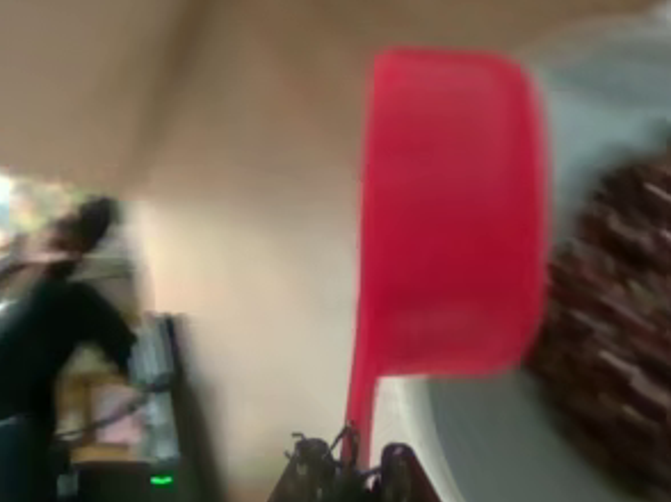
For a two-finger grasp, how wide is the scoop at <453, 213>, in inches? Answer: Roughly 1.0 in
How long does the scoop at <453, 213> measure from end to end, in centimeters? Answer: Roughly 4.7 cm
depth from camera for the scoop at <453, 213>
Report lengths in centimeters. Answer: Roughly 9.9 cm
